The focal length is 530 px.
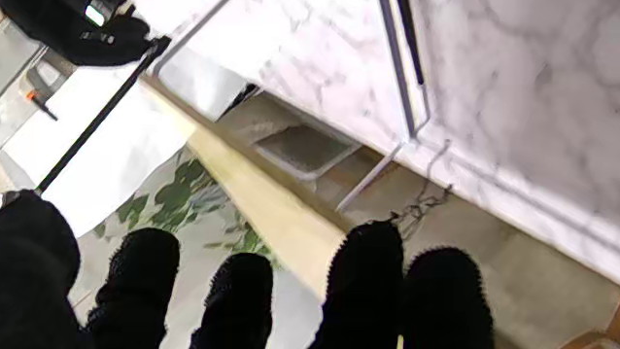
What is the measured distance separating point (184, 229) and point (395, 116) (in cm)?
51.2

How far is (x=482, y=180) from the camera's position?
53.9 centimetres

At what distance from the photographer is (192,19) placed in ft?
2.575

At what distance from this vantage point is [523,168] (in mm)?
472

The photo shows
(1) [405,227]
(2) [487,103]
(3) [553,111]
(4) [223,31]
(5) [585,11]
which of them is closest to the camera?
(5) [585,11]

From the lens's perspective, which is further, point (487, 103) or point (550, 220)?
point (550, 220)

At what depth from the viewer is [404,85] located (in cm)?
49.7

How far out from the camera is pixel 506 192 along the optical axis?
1.718ft

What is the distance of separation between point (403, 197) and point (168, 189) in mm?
433

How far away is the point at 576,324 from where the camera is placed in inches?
28.59

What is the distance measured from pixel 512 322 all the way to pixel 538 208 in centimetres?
28.9

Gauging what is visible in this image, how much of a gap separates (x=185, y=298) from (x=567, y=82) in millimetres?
647

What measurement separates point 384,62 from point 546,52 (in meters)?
0.160

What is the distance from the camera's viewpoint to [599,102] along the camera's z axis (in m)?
0.359

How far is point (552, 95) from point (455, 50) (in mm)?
69

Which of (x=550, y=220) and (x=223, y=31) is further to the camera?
(x=223, y=31)

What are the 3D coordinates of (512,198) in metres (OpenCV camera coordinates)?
(0.170, 0.022, 0.525)

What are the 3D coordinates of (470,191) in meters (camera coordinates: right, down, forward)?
(0.150, 0.018, 0.575)

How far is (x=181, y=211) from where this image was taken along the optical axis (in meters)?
0.974

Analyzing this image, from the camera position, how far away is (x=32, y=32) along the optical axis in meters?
0.341

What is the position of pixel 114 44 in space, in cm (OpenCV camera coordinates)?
(-13.8, -9.3, 35.9)

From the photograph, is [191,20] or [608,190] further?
[191,20]

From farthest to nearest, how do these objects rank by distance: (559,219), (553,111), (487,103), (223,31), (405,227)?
(405,227) → (223,31) → (559,219) → (487,103) → (553,111)
